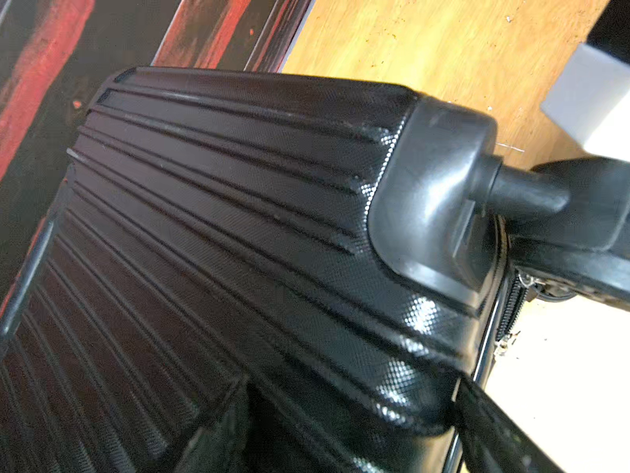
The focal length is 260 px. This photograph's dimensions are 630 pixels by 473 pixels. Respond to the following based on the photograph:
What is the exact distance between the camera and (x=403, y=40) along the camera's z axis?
34.4cm

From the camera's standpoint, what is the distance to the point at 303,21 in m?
0.449

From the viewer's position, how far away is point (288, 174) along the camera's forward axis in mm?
106

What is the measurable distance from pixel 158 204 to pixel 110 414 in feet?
0.325

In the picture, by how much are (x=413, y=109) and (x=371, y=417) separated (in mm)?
88

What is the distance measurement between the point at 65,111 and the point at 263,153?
35.1 centimetres

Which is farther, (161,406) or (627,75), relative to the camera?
(161,406)

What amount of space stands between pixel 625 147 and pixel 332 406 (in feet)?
0.370

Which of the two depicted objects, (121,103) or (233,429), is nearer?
(233,429)

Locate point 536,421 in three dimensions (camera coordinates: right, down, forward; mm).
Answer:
(183, 144, 201)

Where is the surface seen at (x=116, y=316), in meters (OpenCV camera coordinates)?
(-0.106, 0.040, 0.154)

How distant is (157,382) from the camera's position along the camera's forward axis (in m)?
0.125

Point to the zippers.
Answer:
[512,304]

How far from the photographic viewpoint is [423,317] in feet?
0.242

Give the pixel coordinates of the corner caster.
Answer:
(613,278)

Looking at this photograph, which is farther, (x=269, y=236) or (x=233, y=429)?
(x=269, y=236)

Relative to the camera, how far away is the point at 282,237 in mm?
101

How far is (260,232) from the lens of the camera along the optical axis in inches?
4.23

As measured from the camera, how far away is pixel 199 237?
0.129 m
